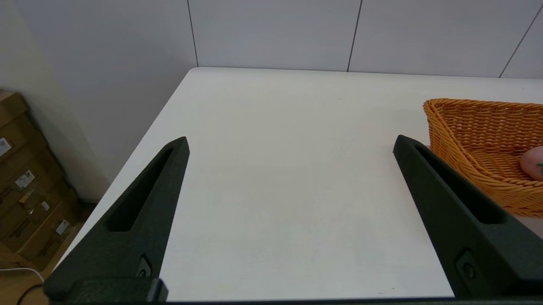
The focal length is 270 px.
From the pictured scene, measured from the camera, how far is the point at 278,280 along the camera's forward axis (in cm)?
29.4

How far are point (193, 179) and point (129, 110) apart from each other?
0.539 metres

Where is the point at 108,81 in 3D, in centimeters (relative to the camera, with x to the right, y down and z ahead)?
(-45.6, -20.6, 74.3)

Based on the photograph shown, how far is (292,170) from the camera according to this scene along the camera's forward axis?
424mm

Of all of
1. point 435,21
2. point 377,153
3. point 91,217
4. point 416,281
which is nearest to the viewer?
point 416,281

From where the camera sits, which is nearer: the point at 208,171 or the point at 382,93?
the point at 208,171

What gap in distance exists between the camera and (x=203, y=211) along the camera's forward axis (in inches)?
14.13

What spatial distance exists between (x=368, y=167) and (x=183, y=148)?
37.5cm

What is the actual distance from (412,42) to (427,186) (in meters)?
0.687

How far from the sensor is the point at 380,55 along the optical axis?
68.0 centimetres

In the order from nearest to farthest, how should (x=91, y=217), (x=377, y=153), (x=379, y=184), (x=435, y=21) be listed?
1. (x=91, y=217)
2. (x=379, y=184)
3. (x=377, y=153)
4. (x=435, y=21)

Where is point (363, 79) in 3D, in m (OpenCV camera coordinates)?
(0.218, -0.191, 0.677)

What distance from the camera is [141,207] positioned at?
86 mm

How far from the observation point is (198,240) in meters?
0.326

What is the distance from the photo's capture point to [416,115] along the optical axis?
0.562 meters

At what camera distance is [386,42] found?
659 millimetres

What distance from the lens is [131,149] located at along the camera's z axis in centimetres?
91.1

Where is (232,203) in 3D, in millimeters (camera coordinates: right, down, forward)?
(-59, 64, 371)

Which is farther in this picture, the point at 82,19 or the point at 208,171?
the point at 82,19

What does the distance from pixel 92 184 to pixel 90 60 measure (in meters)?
0.562

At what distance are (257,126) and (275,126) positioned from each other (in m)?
0.032

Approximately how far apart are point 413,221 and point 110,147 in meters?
0.924
